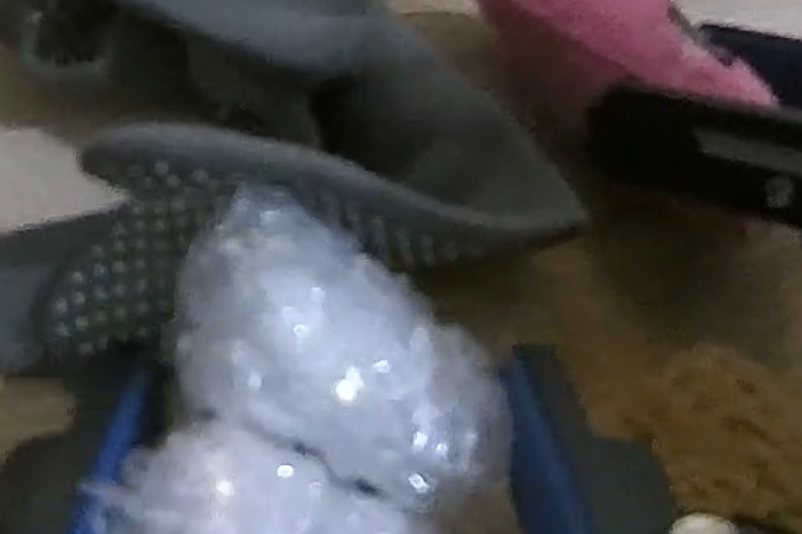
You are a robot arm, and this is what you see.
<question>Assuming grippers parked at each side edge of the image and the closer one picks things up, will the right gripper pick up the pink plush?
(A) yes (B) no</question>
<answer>A</answer>
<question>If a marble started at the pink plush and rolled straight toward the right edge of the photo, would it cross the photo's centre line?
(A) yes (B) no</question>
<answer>B</answer>
